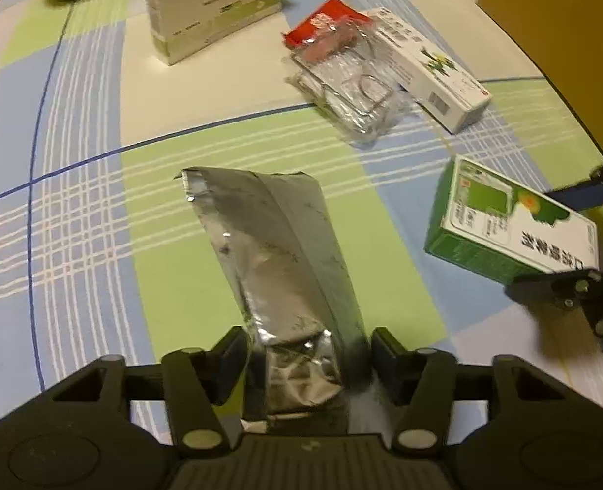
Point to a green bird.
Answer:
(436, 66)

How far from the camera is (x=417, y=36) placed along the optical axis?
9.85 inches

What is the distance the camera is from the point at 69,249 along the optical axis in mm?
187

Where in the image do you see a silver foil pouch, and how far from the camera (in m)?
(274, 238), 0.129 m

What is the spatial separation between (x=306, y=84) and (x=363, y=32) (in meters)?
0.071

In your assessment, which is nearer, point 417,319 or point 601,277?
point 601,277

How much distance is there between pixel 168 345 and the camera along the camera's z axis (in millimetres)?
173

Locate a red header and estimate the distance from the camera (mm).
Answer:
(347, 76), 232 mm

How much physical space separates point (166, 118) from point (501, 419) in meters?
0.246

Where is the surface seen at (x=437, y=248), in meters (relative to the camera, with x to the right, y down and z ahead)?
(0.075, 0.002, 0.195)

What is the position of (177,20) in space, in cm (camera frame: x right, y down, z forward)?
(-9.0, -16.1, 21.8)

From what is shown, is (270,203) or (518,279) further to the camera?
(518,279)

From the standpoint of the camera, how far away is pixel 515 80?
0.933 feet

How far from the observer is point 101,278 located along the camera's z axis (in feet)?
0.600

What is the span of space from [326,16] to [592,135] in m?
0.275

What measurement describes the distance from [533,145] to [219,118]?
0.247 metres

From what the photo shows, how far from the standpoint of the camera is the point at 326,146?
230mm

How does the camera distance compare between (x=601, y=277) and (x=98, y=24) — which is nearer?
(x=601, y=277)

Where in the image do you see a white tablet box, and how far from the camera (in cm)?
(215,2), 22.9 cm

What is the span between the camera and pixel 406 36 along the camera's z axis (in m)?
0.248

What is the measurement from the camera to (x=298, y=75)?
0.234m
